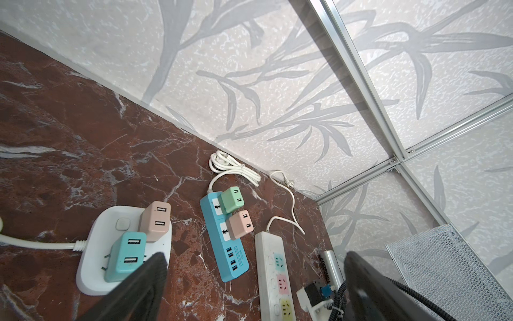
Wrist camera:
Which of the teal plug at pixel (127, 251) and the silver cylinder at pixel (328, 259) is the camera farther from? The silver cylinder
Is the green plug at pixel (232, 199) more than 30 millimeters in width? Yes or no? Yes
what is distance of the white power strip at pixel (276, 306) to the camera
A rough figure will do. 361 millimeters
